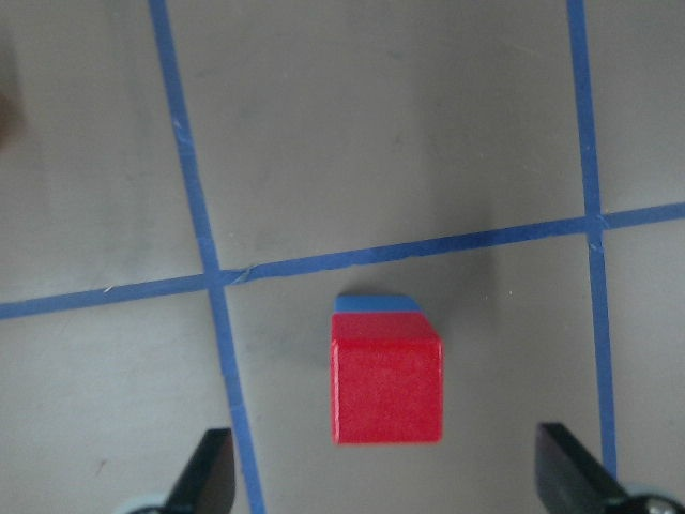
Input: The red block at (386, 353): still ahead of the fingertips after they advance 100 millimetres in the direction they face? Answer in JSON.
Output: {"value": false}
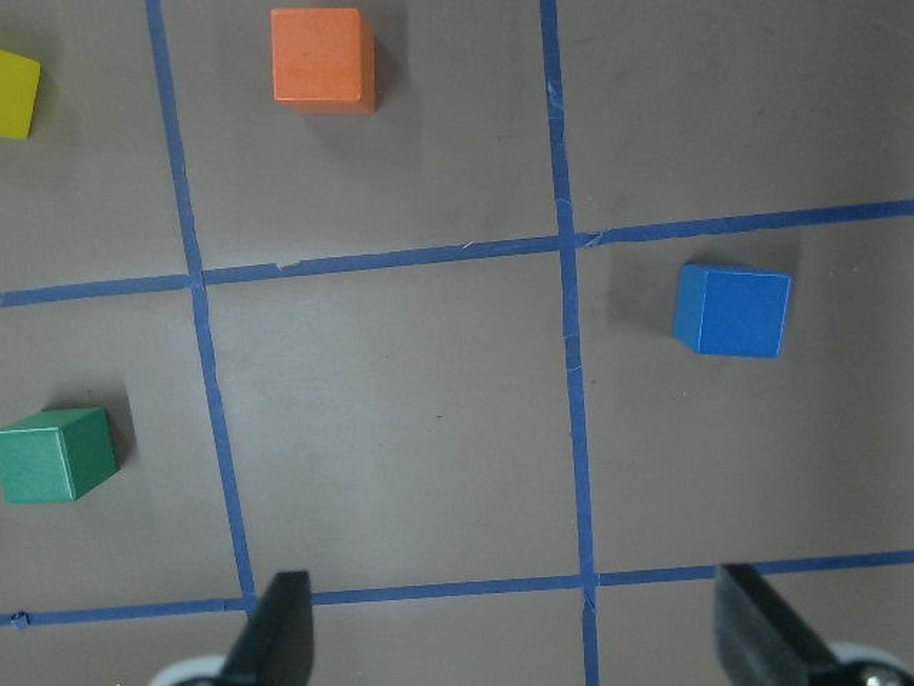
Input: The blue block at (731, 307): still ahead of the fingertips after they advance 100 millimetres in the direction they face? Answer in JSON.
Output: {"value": true}
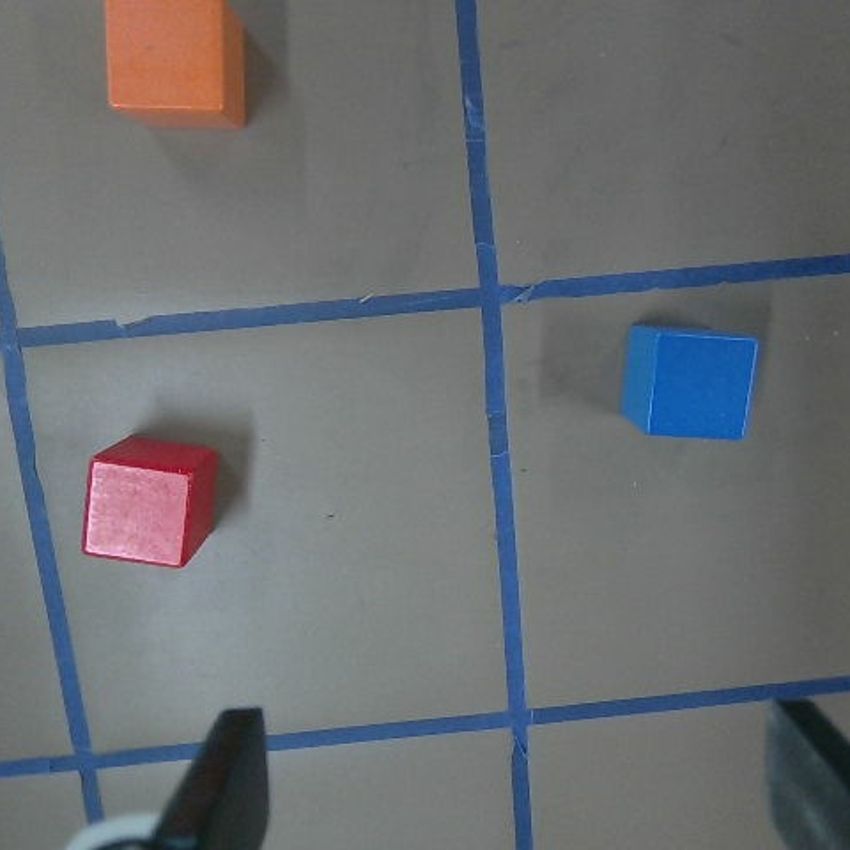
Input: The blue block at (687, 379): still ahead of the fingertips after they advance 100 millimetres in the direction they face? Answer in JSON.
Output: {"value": true}
